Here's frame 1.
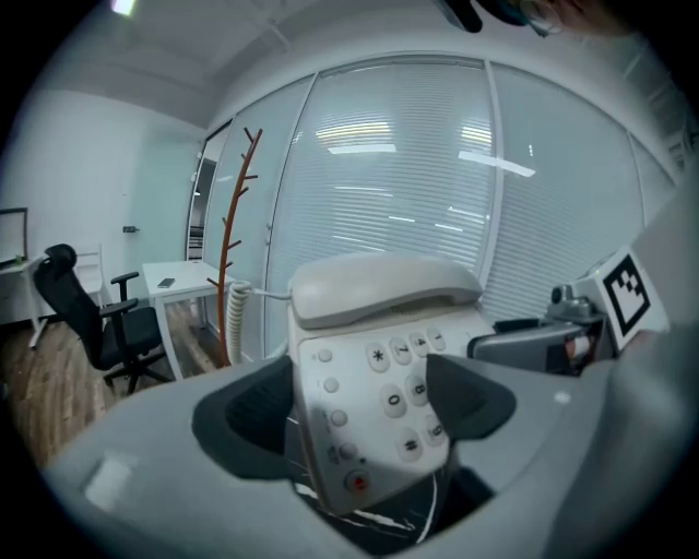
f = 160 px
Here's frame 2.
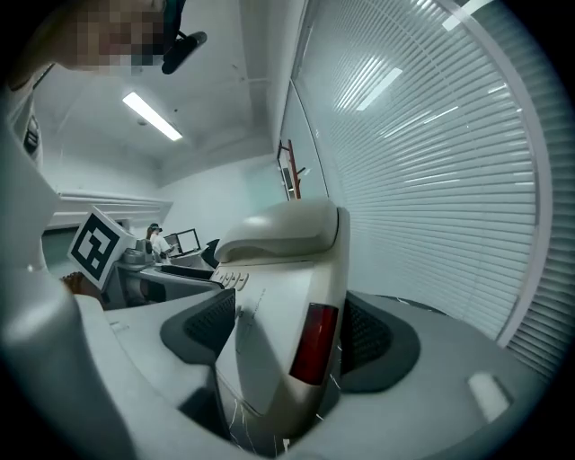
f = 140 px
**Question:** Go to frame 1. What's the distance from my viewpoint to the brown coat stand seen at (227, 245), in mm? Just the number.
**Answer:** 756

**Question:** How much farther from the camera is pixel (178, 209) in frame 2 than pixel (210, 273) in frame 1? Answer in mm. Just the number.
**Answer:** 1691

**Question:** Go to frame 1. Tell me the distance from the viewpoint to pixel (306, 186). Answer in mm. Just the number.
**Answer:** 797

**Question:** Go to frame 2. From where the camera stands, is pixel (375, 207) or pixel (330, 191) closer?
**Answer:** pixel (375, 207)

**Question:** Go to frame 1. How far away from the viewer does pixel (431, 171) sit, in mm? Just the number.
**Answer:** 575

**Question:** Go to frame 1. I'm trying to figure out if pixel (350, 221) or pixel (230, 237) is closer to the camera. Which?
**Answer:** pixel (350, 221)

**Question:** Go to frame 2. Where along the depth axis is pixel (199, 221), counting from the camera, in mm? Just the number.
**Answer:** 2865

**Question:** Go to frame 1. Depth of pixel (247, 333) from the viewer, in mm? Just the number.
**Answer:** 1131

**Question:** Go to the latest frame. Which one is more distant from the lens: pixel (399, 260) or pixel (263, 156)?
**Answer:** pixel (263, 156)

